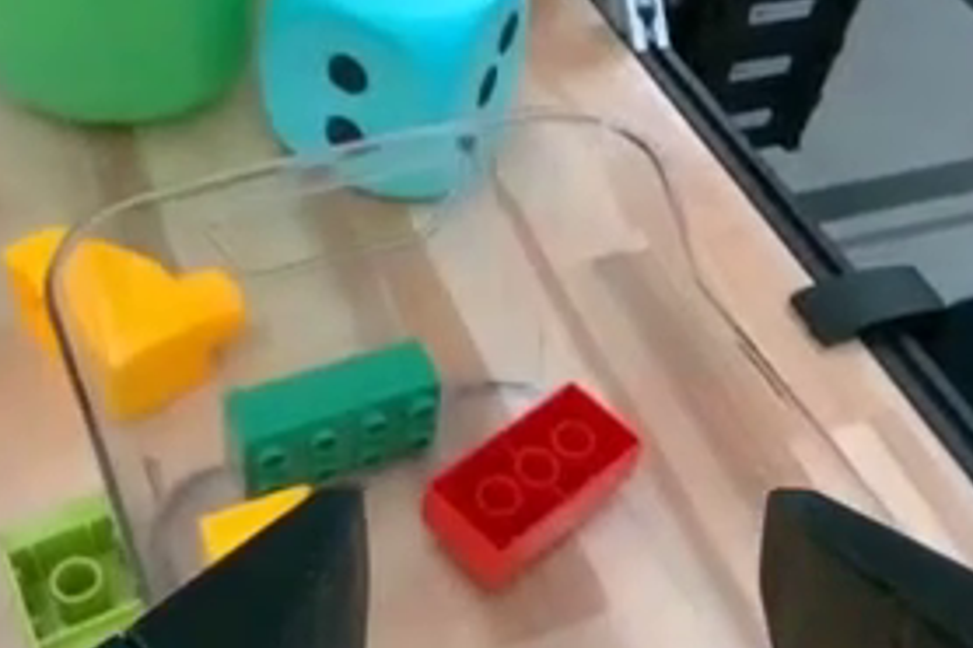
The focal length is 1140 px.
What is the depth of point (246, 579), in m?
0.082
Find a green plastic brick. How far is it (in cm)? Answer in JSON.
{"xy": [341, 418], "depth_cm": 33.6}
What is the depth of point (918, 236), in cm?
179.1
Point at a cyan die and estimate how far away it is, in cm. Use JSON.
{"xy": [393, 36], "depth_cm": 39.5}
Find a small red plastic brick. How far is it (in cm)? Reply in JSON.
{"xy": [519, 492], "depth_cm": 33.6}
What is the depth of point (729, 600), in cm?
34.9
